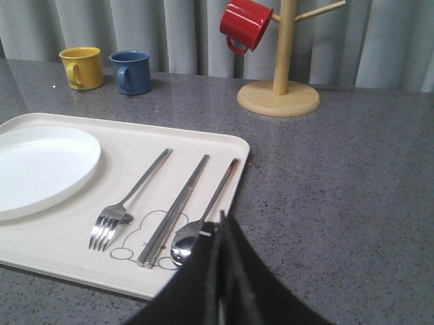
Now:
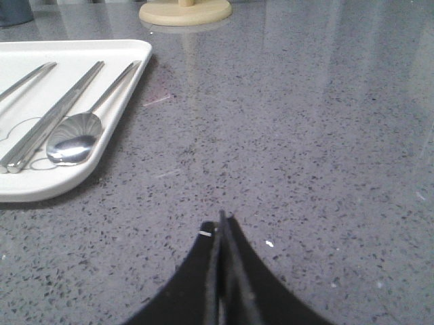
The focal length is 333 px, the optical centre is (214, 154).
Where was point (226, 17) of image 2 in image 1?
[314, 110]
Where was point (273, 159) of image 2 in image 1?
[348, 300]
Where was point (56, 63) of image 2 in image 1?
[172, 150]
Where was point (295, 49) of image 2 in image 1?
[377, 164]
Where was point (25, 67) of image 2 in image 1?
[149, 150]
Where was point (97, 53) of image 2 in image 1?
[204, 143]
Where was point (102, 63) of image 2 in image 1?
[208, 156]
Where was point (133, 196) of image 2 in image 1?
hidden
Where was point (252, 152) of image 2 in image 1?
[330, 288]
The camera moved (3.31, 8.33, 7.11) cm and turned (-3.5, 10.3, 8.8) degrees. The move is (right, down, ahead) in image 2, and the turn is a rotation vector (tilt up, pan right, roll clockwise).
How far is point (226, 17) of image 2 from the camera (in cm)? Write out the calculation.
In image 1: (314, 110)
Lens distortion: small
Corrected for the turn = (314, 110) rotated by (3.5, -10.3, -8.8) degrees = (243, 81)
Shift in y = 81 − 17 = 64 px
Pixels from centre = 81 − 154 = -73 px
Depth = (focal length × move down − pixels from centre × move ahead) / shift = (333 × 8.33 − (-73) × 7.11) / 64 = (2773.89 − (-519.03)) / 64 = 3292.92 / 64 = 51.5 cm
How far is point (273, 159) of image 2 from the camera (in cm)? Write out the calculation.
In image 1: (348, 300)
Lens distortion: small
Corrected for the turn = (348, 300) rotated by (3.5, -10.3, -8.8) degrees = (298, 253)
Shift in y = 253 − 159 = 94 px
Pixels from centre = 253 − 154 = 99 px
Depth = (focal length × move down − pixels from centre × move ahead) / shift = (333 × 8.33 − 99 × 7.11) / 94 = (2773.89 − 703.89) / 94 = 2070 / 94 = 22.0 cm
